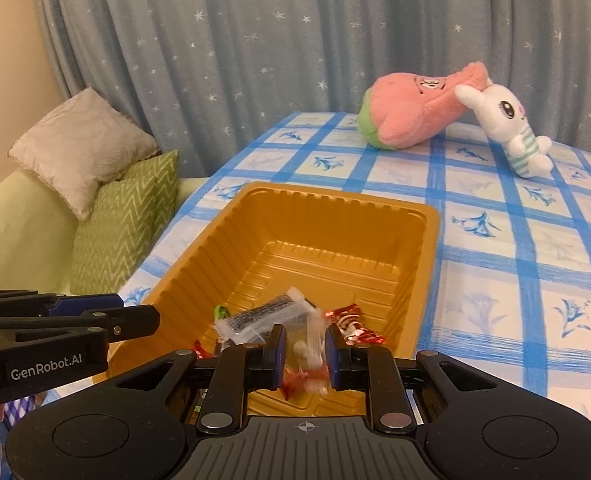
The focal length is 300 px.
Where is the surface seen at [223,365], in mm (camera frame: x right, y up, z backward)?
(-21, -35, -79)

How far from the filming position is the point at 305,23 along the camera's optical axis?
0.59m

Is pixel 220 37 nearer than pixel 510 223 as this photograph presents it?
No

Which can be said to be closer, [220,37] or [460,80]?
[460,80]

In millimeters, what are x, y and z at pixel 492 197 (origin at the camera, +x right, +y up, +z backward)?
(274, 65, -362)

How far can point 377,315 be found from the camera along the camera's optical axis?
0.861 feet

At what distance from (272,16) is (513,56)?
57.0 cm

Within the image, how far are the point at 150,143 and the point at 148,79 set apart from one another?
24.8cm

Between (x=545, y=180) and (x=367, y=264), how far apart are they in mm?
368

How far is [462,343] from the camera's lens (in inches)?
8.83

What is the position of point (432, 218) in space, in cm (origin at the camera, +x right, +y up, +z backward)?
(12.3, 2.1, -25.7)

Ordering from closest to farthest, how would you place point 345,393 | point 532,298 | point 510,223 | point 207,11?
1. point 345,393
2. point 532,298
3. point 510,223
4. point 207,11

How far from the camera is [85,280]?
0.77 meters

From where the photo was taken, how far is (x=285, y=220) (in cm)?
34.1

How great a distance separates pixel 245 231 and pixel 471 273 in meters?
0.24

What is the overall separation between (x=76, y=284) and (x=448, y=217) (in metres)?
1.01

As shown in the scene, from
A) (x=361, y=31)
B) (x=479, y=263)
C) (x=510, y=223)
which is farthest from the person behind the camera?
(x=361, y=31)

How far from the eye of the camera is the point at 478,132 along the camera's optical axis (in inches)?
20.79

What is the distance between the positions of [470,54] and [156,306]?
68.4 cm

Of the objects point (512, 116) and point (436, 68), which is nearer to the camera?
point (512, 116)

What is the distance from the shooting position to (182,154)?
104.4 cm

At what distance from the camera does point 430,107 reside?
414mm

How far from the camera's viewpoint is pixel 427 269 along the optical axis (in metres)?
0.21
